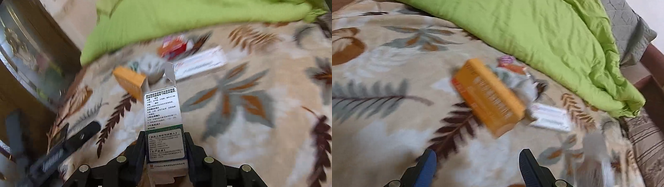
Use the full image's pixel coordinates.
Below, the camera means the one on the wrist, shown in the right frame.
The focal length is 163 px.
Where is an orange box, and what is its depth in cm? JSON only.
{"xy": [489, 97], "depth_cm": 20.9}
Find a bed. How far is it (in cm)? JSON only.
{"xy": [347, 145], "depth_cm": 12.2}
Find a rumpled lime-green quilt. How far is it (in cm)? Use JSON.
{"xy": [506, 7], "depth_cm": 38.5}
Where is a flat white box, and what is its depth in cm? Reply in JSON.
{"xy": [551, 117], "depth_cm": 28.3}
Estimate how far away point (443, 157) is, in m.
0.167
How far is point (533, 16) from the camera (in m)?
0.435
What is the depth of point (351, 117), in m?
0.142
